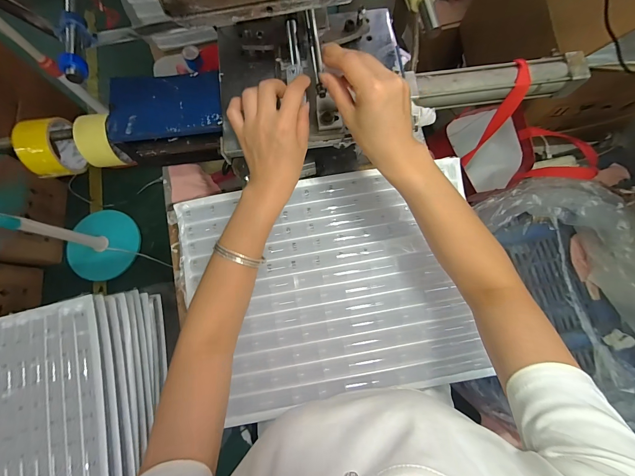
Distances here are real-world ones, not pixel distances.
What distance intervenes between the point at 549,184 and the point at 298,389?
0.688m

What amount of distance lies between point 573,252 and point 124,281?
4.800 feet

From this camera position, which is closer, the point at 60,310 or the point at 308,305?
the point at 308,305

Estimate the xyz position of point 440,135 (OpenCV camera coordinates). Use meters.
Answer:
(0.258, -0.215, 0.611)

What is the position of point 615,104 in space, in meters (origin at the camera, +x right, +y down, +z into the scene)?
(0.712, -0.318, 0.700)

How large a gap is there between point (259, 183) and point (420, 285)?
0.922 feet

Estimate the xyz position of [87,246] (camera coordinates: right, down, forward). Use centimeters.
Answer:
(-85.8, 3.1, 108.0)

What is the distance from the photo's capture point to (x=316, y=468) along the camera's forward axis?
20.2 centimetres

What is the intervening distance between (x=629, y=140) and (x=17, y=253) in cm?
194.8

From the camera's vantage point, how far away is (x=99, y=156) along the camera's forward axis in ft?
1.561

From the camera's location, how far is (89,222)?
111.3cm

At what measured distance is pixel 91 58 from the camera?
4.253 ft

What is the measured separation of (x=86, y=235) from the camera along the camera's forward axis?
1.063 metres

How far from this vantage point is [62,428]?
20.06 inches

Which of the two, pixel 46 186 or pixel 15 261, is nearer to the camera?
pixel 15 261

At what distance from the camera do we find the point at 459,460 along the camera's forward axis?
0.191m

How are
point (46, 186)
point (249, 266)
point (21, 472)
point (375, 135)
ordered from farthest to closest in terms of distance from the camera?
point (46, 186) > point (21, 472) > point (249, 266) > point (375, 135)

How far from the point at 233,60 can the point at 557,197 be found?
2.351 ft

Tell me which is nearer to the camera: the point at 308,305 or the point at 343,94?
the point at 343,94

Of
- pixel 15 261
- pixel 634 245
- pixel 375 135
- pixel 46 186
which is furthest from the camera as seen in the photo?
pixel 46 186

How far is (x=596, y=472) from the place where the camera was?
170mm

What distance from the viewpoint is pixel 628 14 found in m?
0.507
